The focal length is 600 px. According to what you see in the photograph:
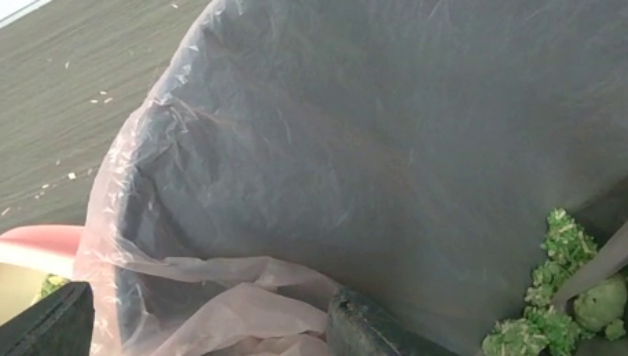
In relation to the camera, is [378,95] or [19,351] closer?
[19,351]

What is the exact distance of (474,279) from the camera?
0.33 meters

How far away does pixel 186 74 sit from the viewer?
0.20 metres

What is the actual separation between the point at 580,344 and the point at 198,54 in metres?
0.26

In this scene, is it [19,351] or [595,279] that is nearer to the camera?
[19,351]

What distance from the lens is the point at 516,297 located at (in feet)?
1.13

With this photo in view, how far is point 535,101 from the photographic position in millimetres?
265

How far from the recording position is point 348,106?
0.24 m

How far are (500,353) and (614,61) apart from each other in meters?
0.17

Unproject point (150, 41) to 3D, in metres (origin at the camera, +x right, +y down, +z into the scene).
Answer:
(-0.155, -0.128, 0.555)

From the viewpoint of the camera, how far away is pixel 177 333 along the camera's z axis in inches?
7.19

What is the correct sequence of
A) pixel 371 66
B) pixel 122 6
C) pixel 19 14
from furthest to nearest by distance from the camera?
pixel 19 14 → pixel 122 6 → pixel 371 66

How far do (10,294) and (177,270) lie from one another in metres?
0.35

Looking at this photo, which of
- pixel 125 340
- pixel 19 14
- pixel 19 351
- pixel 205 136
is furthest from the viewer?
pixel 19 14

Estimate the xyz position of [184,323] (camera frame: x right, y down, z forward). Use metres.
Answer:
(-0.042, 0.047, 0.186)

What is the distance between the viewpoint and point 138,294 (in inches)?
7.40

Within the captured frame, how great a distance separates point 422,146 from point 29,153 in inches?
17.90

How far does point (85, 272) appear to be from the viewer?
0.626 feet

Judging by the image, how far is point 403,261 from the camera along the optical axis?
28.8 centimetres

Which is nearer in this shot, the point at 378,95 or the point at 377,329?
the point at 377,329

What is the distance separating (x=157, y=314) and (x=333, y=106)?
0.11m

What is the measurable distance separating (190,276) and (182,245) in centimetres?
1.2

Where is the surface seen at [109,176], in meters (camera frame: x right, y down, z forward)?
(-0.072, -0.001, 0.200)
